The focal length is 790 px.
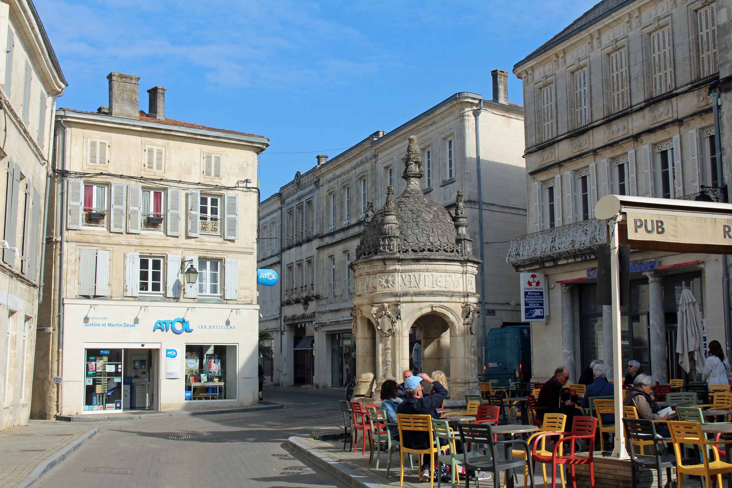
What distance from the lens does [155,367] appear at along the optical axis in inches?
1062

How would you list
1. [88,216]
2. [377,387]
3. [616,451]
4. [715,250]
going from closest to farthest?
[616,451]
[715,250]
[377,387]
[88,216]

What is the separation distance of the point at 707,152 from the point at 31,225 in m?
17.8

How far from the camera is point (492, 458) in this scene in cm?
805

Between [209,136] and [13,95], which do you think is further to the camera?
[209,136]

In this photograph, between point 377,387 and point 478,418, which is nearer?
point 478,418

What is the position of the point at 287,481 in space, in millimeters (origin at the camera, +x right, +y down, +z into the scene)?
(-1044, 3164, 10562)

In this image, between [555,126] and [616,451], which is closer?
[616,451]

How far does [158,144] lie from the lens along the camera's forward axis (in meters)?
27.8

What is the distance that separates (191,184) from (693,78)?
16.6 meters

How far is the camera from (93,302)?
25779mm

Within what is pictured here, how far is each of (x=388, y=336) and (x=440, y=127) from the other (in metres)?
19.5

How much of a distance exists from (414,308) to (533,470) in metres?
7.60

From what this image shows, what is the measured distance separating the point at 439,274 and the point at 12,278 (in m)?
9.98

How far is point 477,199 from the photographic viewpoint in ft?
103

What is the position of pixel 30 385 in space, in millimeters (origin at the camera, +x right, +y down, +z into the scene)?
(-9128, 3842, 21608)

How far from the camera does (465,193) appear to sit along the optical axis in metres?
31.4

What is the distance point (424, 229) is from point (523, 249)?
38.0ft

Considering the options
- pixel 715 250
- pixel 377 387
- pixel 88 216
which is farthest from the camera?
pixel 88 216

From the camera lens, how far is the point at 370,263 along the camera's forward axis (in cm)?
1577

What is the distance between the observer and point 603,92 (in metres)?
24.4

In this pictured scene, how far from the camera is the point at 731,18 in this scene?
64.5 feet

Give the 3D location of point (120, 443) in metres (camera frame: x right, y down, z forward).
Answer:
(-5.19, 4.20, 16.76)
